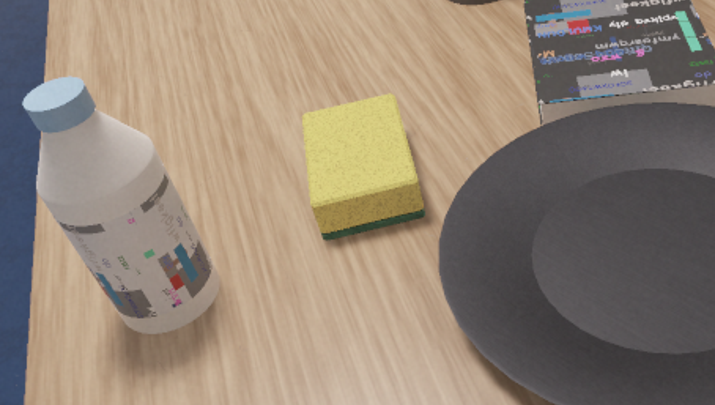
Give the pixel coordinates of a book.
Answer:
(619, 41)

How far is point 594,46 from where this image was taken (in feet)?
1.852

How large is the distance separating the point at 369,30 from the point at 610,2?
0.217 meters

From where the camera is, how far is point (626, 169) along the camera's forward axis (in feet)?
1.582

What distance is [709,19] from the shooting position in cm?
60.1

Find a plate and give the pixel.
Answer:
(677,267)

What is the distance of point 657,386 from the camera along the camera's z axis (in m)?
0.352

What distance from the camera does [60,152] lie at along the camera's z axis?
40.2 cm

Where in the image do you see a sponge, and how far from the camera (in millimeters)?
[359, 167], 498 millimeters

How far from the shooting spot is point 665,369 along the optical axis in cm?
36.2

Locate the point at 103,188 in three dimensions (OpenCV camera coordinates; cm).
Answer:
(-12.8, -0.7, 40.5)

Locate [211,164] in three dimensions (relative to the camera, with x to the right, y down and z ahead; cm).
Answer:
(-10.9, -2.8, 59.4)

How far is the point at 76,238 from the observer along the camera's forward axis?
16.79 inches

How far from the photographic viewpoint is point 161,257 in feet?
1.445
